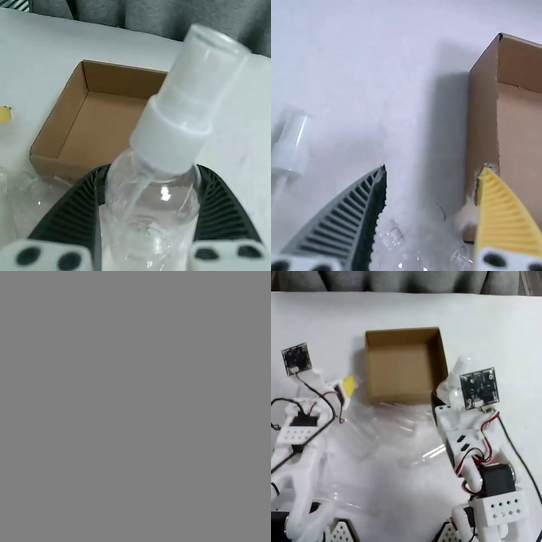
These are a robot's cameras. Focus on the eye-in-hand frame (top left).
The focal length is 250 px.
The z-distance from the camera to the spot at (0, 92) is 0.38 m.
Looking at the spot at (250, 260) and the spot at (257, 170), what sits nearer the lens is the spot at (250, 260).
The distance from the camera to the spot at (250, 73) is 0.42 m.
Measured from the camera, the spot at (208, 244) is 0.08 m away.
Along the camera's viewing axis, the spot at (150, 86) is 0.35 m out.
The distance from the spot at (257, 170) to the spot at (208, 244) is 0.26 m.
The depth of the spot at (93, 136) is 0.34 m.
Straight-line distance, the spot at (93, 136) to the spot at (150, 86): 0.10 m.
